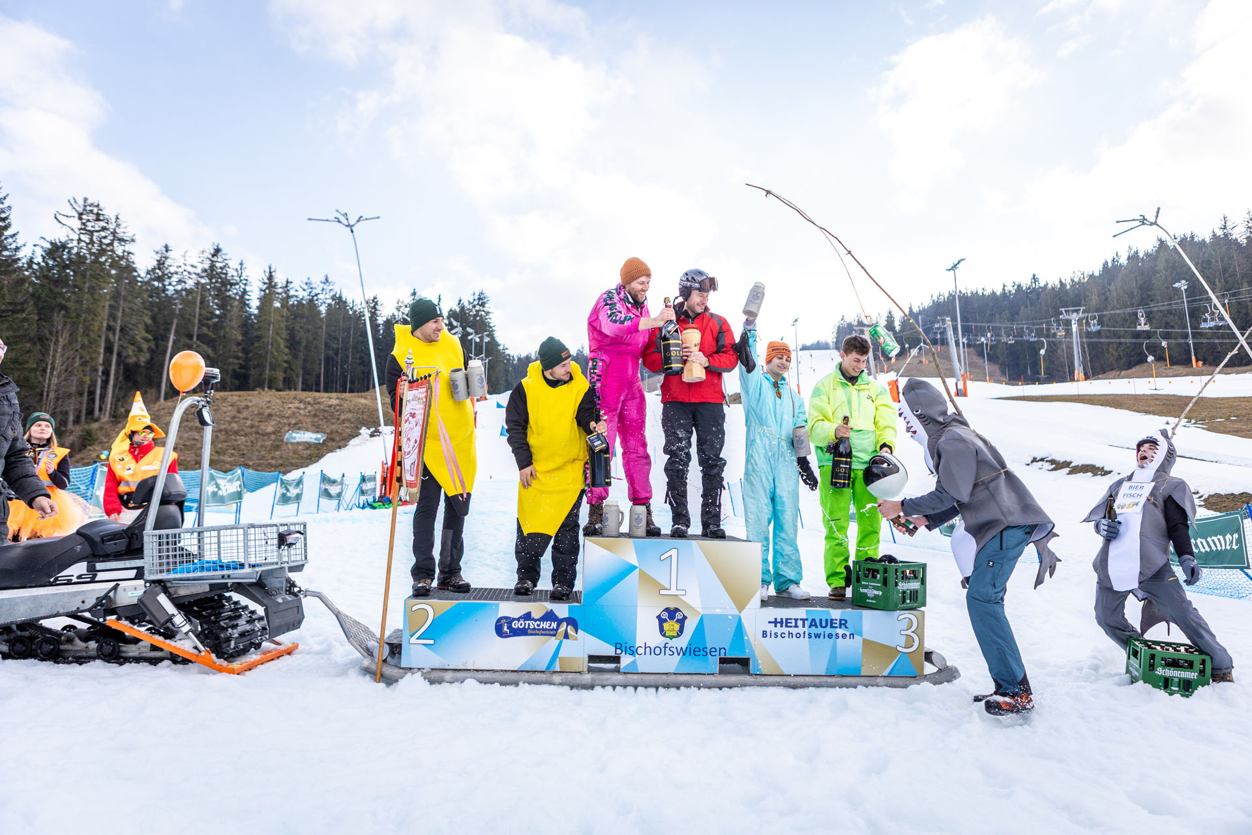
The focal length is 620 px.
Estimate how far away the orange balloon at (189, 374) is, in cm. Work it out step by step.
Edge pixels: (183, 350), (183, 393)
Actual size ≈ 26.1 cm
Apparent size = 393 − 350 = 43 px
Depth = focal length × actual size / apparent size = 620 × 26.1 / 43 = 376.3 cm
